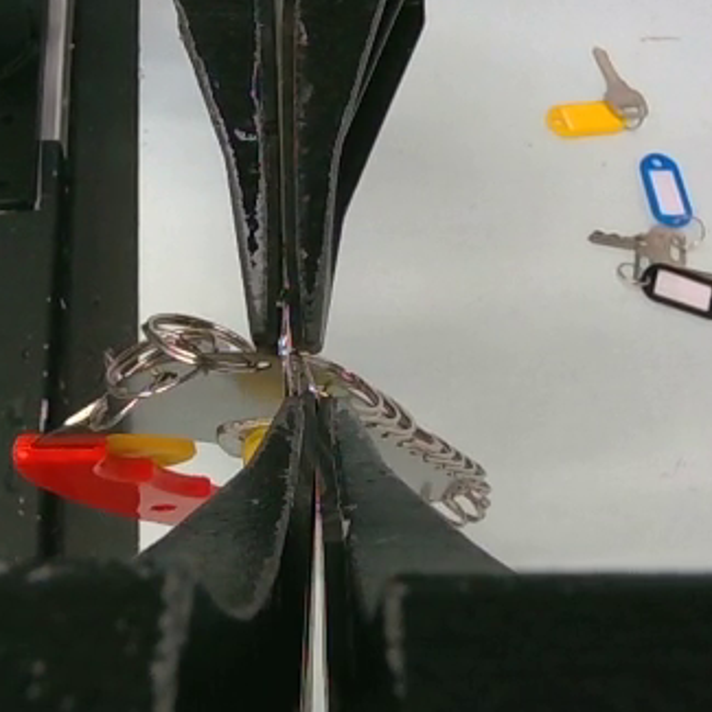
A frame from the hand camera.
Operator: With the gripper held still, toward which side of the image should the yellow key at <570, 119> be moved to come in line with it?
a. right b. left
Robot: b
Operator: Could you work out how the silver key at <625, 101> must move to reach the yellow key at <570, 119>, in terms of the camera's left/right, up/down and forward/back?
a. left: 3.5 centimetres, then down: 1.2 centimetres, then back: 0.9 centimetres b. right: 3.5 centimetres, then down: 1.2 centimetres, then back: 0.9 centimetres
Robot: a
